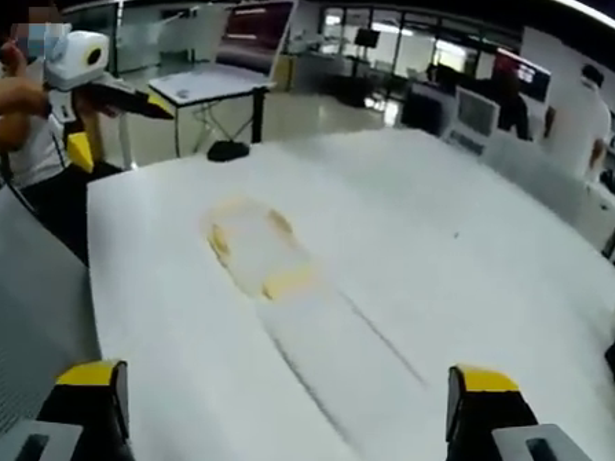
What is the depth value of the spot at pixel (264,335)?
30.0 cm
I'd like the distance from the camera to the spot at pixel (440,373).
28.2 cm
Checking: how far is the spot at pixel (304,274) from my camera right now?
38.0 cm
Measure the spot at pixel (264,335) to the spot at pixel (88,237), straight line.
32.9 cm
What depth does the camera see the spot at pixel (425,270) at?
42.1 cm
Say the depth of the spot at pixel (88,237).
37.2 cm
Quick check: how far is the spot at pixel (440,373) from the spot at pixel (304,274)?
21.5 cm
